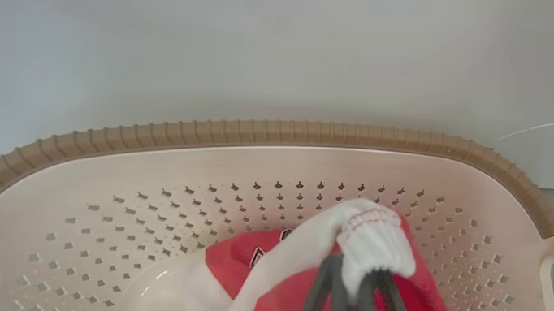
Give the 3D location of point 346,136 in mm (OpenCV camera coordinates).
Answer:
(35, -9, 200)

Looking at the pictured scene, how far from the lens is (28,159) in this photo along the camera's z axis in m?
0.198

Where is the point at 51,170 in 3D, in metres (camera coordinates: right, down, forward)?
(-0.098, 0.008, 0.198)

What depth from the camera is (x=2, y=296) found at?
0.698 ft

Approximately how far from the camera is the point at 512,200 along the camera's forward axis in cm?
17.6

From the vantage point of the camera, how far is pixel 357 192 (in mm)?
223

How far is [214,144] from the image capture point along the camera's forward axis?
200mm

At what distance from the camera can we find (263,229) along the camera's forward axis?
272mm

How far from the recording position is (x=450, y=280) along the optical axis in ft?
0.779

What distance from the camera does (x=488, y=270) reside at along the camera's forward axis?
20.2cm

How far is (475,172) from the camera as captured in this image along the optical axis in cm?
18.4

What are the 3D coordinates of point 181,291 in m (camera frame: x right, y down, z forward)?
(-0.067, 0.099, 0.295)
